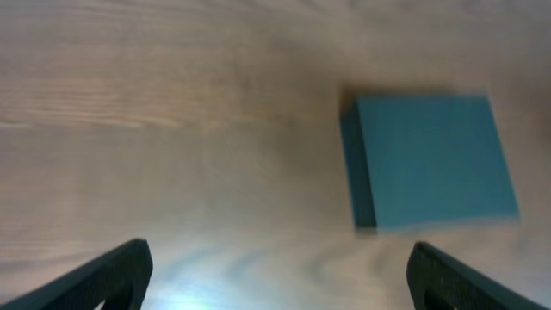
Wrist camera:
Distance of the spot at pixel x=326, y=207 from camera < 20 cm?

Nope.

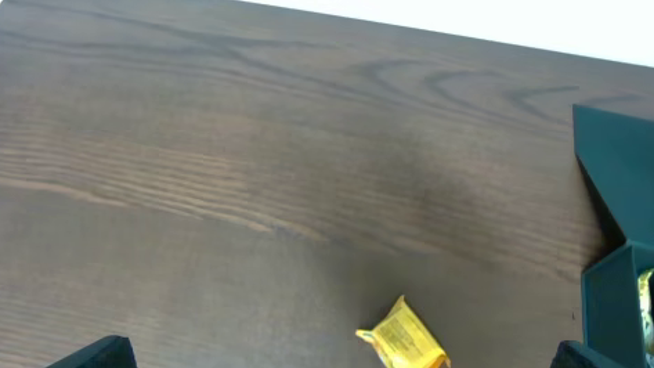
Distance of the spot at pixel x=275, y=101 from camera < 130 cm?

Yep.

